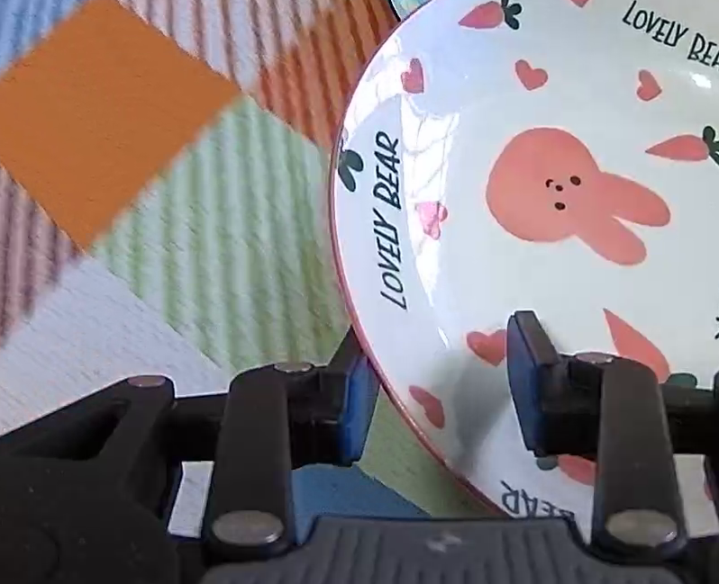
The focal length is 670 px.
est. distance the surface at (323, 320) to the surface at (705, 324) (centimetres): 18.0
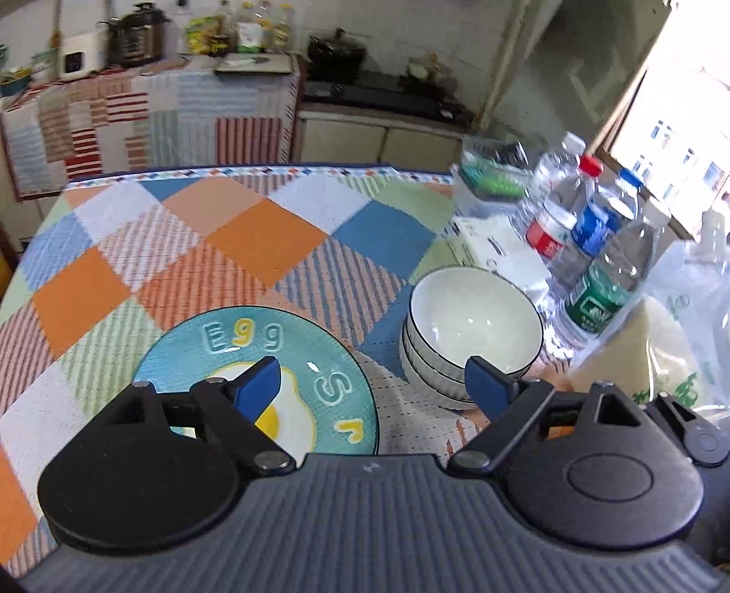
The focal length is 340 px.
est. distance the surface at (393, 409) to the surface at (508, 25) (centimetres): 123.0
